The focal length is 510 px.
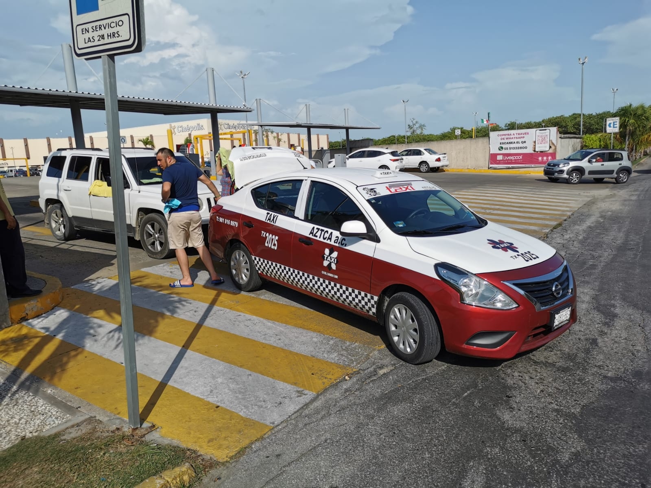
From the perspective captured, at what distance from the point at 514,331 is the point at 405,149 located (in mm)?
34649

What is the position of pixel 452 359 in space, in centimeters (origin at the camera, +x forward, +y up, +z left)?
(484, -110, -121)

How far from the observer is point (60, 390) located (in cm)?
435

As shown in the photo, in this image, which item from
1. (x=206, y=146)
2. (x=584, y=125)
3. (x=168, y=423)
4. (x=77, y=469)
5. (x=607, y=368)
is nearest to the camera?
(x=77, y=469)

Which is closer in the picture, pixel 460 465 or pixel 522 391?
pixel 460 465

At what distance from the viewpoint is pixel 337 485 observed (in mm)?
3125

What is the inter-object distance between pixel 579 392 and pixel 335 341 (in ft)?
7.61

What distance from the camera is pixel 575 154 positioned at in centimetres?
2419

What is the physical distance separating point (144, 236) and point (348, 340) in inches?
197

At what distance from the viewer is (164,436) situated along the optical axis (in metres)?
3.66

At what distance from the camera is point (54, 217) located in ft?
34.7

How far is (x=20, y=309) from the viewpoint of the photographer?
5.80 m

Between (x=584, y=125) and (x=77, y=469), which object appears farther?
(x=584, y=125)

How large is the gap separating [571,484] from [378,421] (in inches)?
52.1

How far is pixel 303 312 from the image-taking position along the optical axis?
6.27 meters

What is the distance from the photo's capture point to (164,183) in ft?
22.2

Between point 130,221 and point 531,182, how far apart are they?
20678 millimetres

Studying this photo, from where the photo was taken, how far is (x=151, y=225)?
877 centimetres

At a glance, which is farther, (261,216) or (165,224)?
(165,224)

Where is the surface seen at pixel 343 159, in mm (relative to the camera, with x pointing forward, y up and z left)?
(22859, 3794, -814)

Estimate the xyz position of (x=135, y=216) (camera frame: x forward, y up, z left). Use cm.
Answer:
(887, 47, 332)

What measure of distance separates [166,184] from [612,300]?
5989 millimetres

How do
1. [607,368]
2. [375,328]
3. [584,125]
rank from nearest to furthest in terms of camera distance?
[607,368], [375,328], [584,125]
